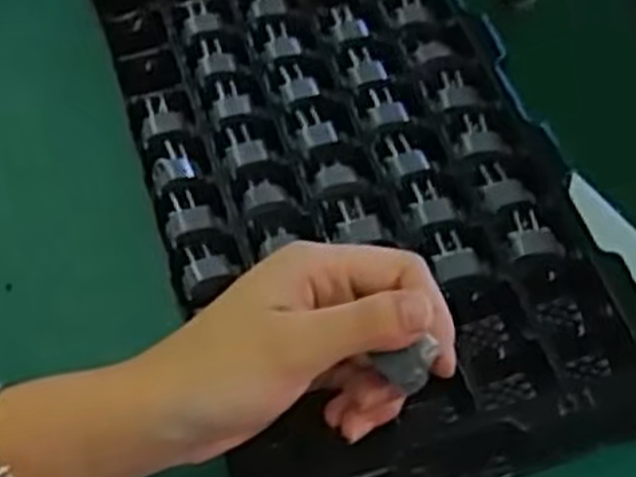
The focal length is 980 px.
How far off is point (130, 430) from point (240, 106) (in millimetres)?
220

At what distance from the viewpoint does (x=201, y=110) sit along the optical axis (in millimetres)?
524

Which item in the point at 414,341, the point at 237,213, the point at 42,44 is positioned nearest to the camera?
the point at 414,341

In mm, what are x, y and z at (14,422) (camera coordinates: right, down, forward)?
(-117, 71, 369)

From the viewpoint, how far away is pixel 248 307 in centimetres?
36.4

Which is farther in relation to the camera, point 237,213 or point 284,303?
point 237,213

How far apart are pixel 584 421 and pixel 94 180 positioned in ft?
1.571

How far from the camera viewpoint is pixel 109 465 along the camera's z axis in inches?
14.37

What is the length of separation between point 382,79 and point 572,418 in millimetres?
213

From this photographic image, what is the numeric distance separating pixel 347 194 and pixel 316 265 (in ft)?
0.409

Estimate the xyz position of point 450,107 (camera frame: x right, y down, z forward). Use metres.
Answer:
(0.068, -0.066, 0.518)

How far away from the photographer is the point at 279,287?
36.6 centimetres

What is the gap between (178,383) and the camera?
14.04 inches

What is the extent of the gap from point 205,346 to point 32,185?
44.3 centimetres

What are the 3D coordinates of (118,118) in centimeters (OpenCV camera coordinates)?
(-15.1, -8.9, 75.6)

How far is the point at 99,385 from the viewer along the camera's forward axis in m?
0.368

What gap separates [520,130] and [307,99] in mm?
110

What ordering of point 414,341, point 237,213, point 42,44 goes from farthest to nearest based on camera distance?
point 42,44 → point 237,213 → point 414,341

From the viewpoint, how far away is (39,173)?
757 mm

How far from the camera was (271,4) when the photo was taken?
569 mm

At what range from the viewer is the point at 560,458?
1.395 ft

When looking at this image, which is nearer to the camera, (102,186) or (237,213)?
(237,213)
